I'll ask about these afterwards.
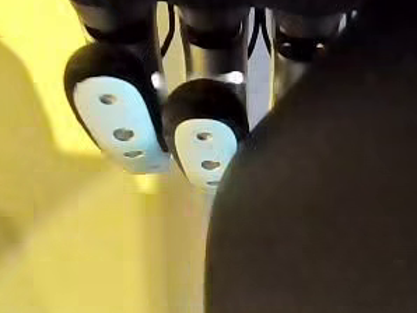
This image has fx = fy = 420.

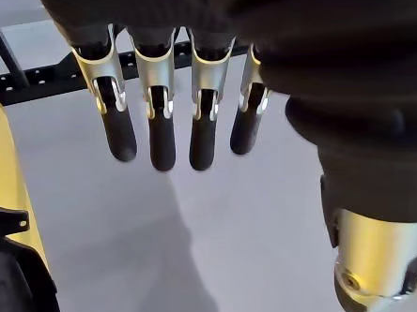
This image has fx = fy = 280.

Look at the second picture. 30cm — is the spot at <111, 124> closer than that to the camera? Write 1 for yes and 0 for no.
1

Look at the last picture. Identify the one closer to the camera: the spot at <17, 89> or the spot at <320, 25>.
The spot at <320, 25>.

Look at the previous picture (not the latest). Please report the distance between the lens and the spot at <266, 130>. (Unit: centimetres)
Approx. 8.6cm.

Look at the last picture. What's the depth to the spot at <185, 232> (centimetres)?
Approx. 70.2cm.

